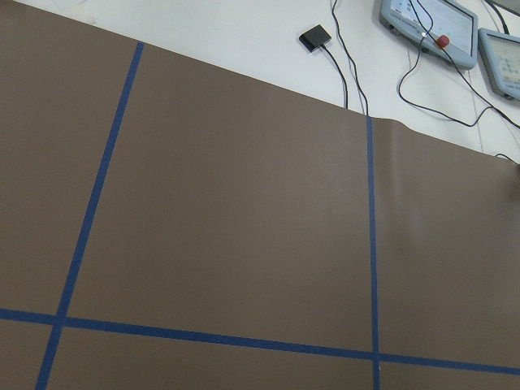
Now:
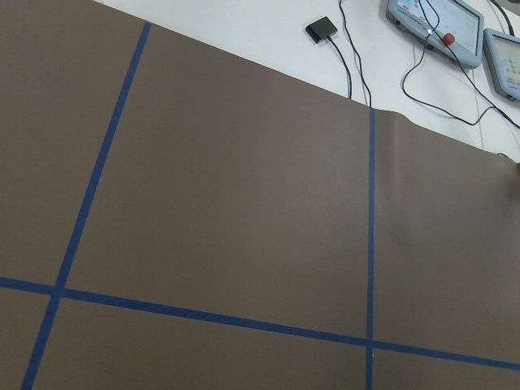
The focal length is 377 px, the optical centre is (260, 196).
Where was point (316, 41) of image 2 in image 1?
[310, 50]
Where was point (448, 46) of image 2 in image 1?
[443, 48]
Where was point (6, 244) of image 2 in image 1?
[6, 275]
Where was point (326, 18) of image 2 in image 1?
[319, 26]
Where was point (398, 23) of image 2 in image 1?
[392, 27]
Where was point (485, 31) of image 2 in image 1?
[479, 31]
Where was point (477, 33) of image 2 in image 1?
[471, 34]
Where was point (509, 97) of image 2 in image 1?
[506, 96]
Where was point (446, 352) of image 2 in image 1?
[453, 361]
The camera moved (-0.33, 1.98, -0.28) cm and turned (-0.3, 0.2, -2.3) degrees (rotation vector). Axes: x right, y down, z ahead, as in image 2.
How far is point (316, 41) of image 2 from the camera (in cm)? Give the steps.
Match in image 1: (310, 50)
Lens distortion: small
With the camera's turn undone = (310, 50) rotated by (0.3, -0.2, 2.3) degrees = (315, 50)
Disparity in y = 50 - 41 = 9 px, too small to triangulate
Depth: about 83.0 cm
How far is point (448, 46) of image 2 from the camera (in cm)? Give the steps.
Match in image 1: (443, 48)
Lens distortion: small
With the camera's turn undone = (443, 48) rotated by (0.3, -0.2, 2.3) degrees = (448, 53)
Disparity in y = 53 - 46 = 7 px, too small to triangulate
Depth: about 95.0 cm
